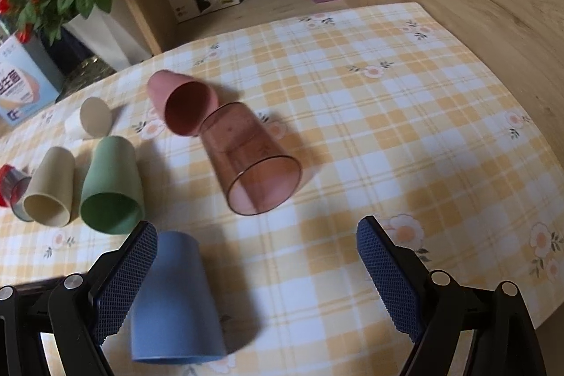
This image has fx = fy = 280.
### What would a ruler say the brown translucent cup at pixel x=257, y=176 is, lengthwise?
10.8 cm

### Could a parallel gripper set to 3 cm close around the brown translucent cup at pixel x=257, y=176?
no

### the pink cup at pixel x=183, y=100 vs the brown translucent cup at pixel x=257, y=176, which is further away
the pink cup

